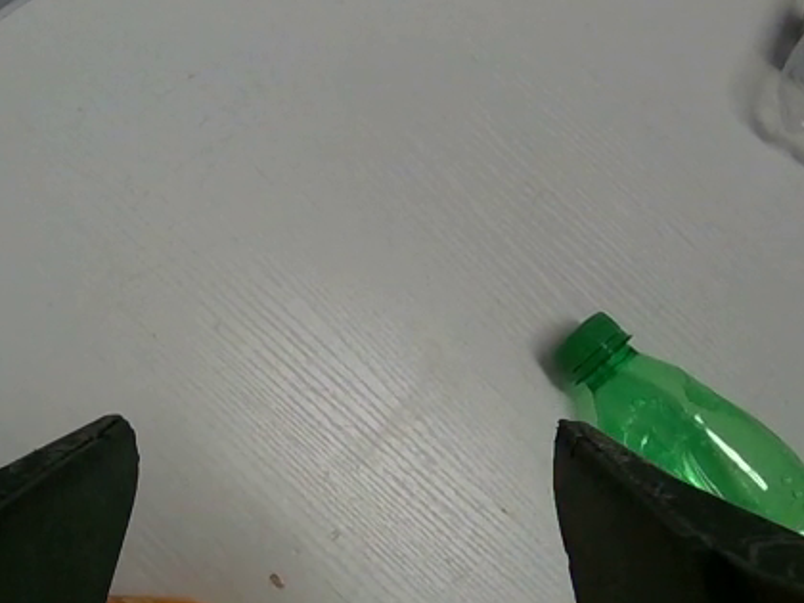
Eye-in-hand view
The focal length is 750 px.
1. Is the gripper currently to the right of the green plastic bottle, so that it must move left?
no
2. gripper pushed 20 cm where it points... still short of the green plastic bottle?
no
